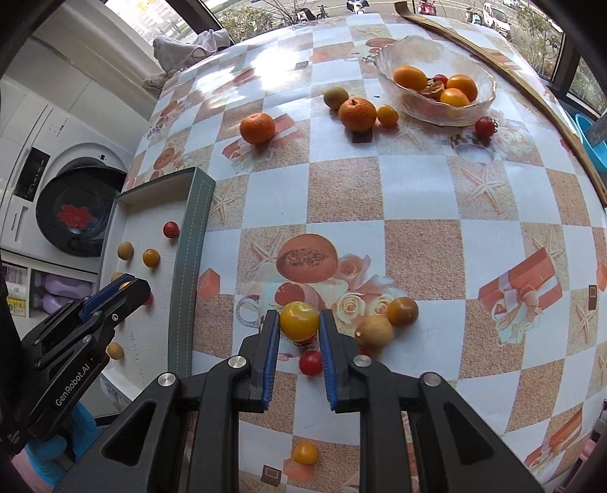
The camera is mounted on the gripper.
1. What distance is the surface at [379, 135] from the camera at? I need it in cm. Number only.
19.2
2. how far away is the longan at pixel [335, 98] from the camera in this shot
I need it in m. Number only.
0.198
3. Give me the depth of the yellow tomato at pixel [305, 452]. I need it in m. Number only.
0.142
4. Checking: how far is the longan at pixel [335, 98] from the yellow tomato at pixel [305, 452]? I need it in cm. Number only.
33.1
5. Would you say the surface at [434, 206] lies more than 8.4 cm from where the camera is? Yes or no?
yes
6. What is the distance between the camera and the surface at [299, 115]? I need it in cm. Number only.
23.0
